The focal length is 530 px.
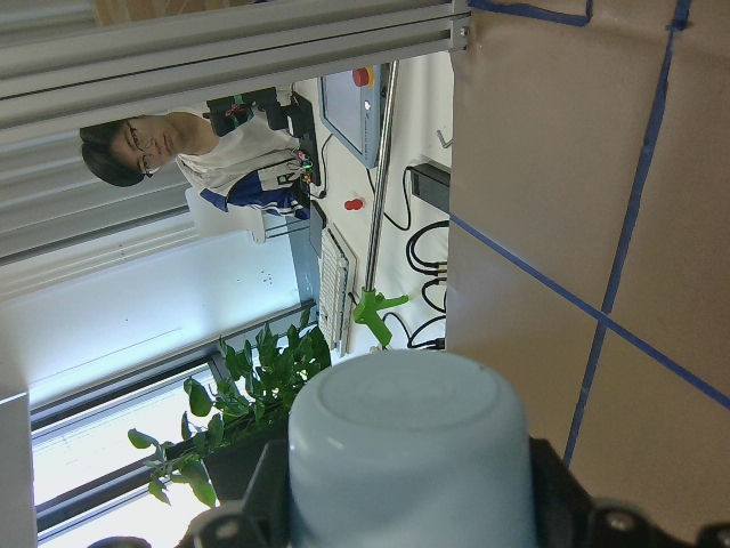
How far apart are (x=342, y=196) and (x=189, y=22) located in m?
0.741

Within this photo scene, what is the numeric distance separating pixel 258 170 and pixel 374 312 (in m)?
0.697

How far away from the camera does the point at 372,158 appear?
2.959 ft

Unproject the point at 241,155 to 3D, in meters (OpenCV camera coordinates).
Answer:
(-0.348, -0.326, 1.466)

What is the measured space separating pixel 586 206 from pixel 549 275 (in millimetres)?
96

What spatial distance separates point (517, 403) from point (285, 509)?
0.207ft

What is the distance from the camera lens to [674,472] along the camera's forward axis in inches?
18.96

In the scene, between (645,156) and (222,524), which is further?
(645,156)

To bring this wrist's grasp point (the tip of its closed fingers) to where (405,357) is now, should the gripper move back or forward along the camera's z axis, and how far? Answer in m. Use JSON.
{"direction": "back", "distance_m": 0.018}

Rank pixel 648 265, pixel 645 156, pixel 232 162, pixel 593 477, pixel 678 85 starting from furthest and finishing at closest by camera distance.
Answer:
pixel 232 162, pixel 593 477, pixel 648 265, pixel 645 156, pixel 678 85

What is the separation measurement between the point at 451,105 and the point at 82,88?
0.465 meters

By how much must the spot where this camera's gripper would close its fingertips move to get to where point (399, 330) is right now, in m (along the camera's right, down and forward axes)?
(0.054, 0.057, 0.917)

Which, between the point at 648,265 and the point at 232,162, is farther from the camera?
the point at 232,162

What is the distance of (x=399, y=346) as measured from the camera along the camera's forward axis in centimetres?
110.2

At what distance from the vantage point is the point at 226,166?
4.813ft

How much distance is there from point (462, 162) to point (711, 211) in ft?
0.928

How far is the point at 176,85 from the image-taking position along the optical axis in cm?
40.7

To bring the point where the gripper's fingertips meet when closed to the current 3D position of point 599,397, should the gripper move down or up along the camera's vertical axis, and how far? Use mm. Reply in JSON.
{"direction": "down", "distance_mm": 68}

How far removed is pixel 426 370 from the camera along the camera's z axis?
0.134 m

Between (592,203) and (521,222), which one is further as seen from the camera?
(521,222)

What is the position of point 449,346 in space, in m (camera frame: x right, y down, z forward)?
(0.123, 0.107, 0.787)

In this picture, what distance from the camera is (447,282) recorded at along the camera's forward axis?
731mm

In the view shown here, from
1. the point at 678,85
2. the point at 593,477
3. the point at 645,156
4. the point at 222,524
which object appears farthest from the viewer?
the point at 593,477

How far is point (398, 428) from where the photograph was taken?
10.9 centimetres

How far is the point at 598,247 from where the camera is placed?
47.3cm

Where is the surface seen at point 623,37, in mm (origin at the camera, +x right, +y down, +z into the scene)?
(187, -173, 385)

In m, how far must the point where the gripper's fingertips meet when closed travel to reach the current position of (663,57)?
0.350
